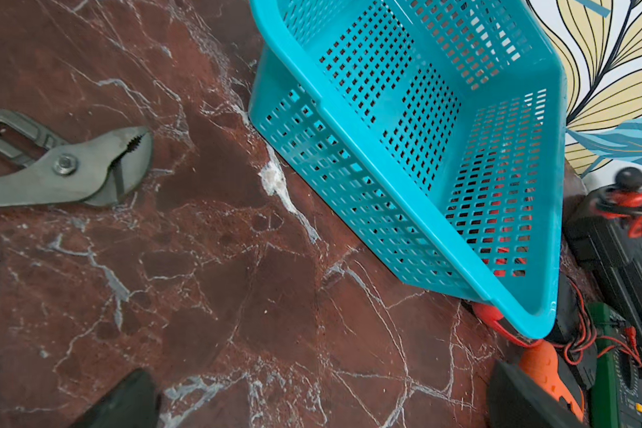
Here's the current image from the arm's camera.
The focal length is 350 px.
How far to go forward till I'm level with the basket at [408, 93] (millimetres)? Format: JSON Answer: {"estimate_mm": 329}
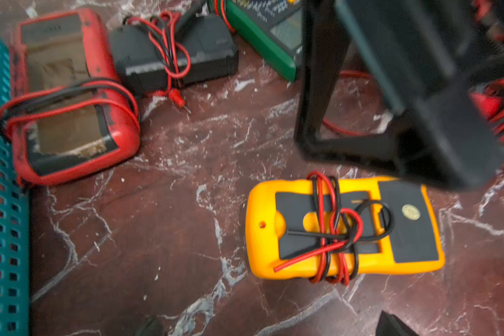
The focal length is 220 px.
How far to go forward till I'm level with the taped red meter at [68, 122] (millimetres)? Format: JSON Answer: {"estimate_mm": 123}
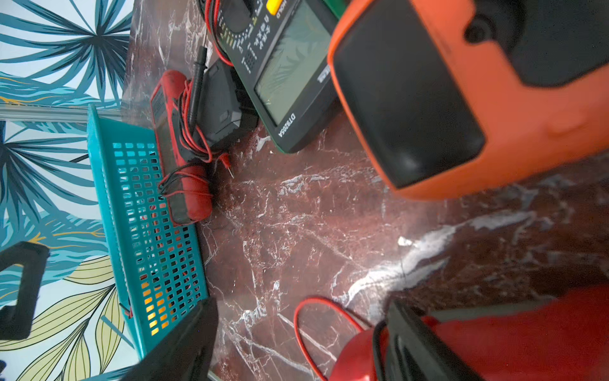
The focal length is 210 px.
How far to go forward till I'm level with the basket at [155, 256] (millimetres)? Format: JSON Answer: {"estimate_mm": 169}
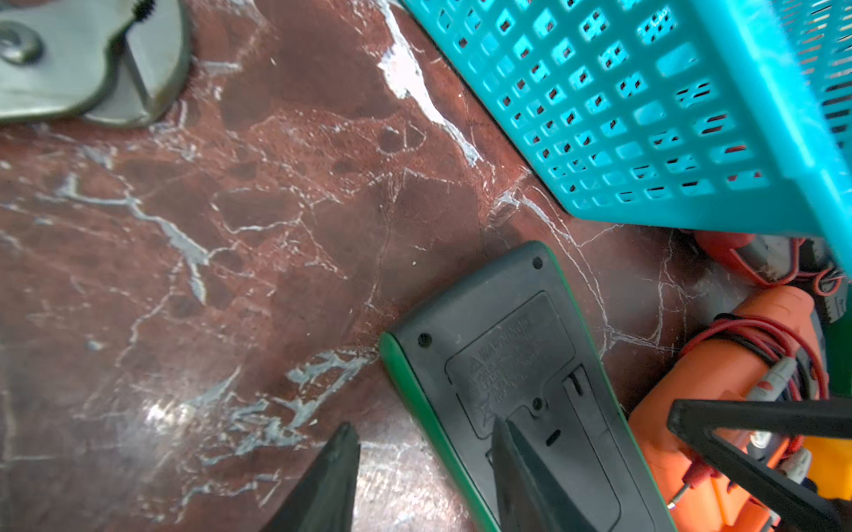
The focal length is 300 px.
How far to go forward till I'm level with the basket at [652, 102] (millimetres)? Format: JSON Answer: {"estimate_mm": 52}
